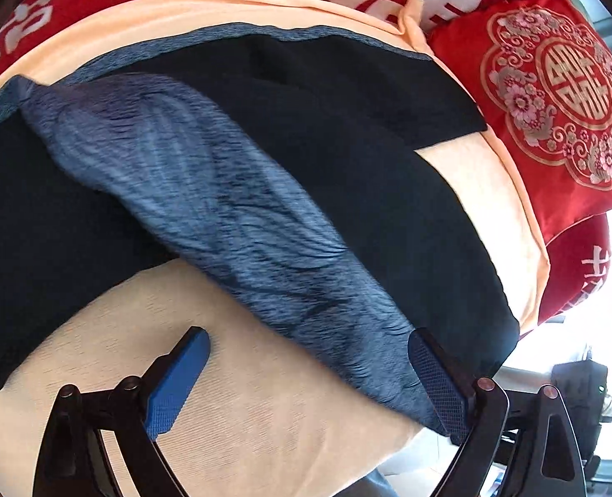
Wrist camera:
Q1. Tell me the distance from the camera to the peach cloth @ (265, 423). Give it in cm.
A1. Its depth is about 13.0 cm.

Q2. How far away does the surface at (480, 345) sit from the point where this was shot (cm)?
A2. Maybe 18.0 cm.

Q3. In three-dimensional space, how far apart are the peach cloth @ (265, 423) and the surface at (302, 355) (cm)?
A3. Best guess: 5.1 cm.

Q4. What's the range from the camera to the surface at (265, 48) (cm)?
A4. Looks like 16.9 cm.

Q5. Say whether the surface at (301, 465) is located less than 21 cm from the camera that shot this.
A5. yes

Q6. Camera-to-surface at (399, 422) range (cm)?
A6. I'd say 16.4 cm.

